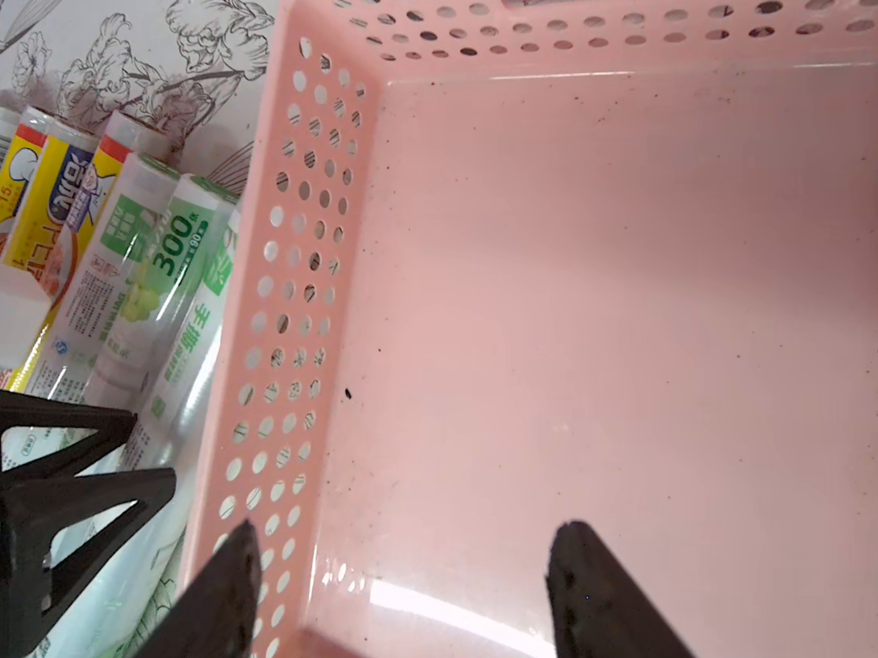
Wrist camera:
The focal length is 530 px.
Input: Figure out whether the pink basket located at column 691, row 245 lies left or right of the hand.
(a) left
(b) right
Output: (b) right
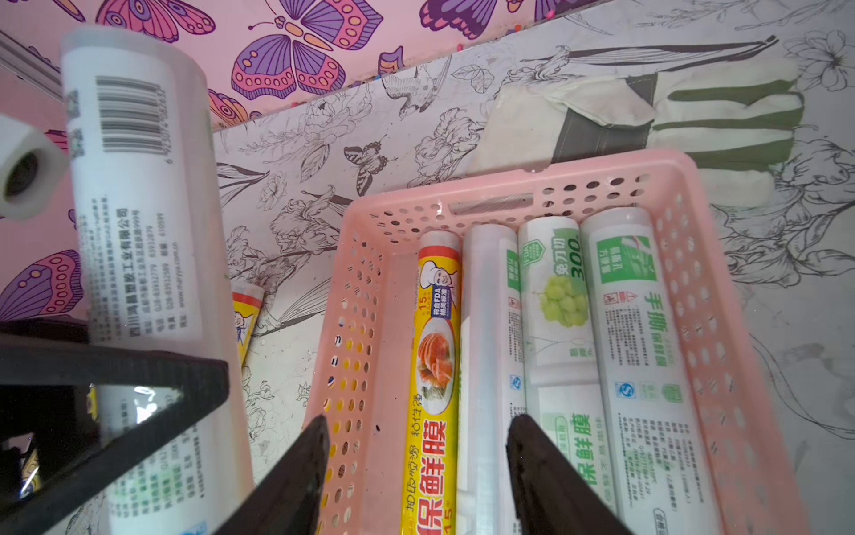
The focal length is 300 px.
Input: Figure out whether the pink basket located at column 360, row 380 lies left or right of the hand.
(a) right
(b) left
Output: (b) left
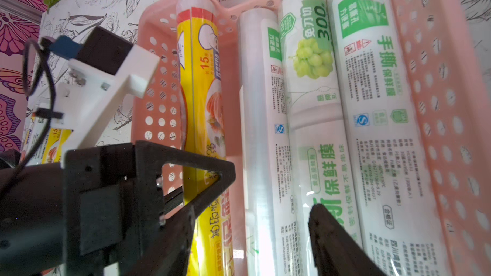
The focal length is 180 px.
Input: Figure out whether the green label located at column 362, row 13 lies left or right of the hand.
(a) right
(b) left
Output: (a) right
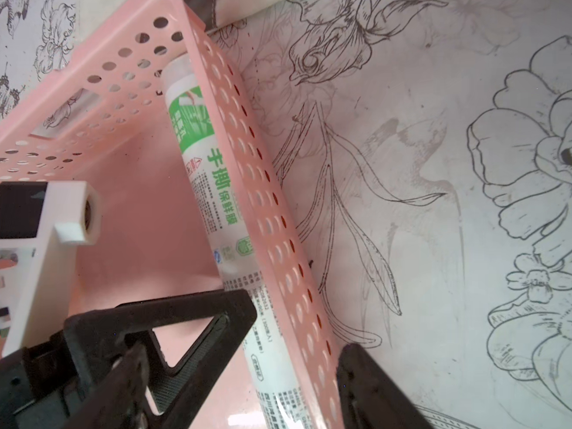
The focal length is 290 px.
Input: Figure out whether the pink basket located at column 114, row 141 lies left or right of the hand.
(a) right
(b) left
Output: (b) left
